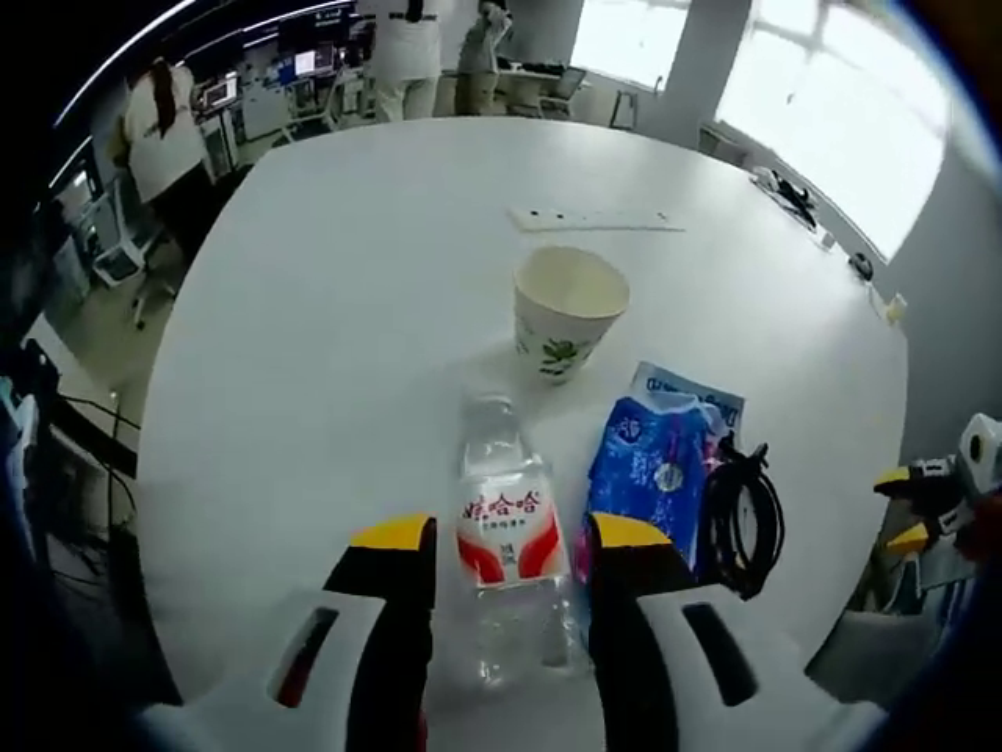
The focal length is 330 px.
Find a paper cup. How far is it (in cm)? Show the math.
Pixel: (572, 293)
Endpoints: (515, 275), (598, 339)
Span in pixels = √((598 − 515)² + (339 − 275)²) = 105 px
True span ≈ 6.2 cm
Distance = focal length × true span / span in pixels = 330 × 6.2 / 105 = 19.5 cm
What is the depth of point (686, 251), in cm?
39.5
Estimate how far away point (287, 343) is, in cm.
23.0
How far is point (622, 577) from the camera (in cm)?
6.6
